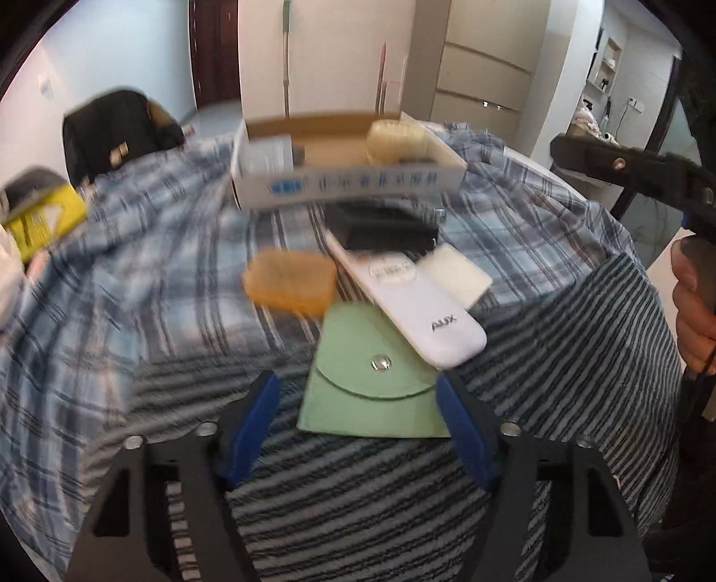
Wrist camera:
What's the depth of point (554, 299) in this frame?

7 inches.

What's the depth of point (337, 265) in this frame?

8 inches.

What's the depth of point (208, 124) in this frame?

94 inches.

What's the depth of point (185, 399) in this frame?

5 inches.

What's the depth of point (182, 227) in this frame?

9 inches.

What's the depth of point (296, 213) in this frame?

10 inches.

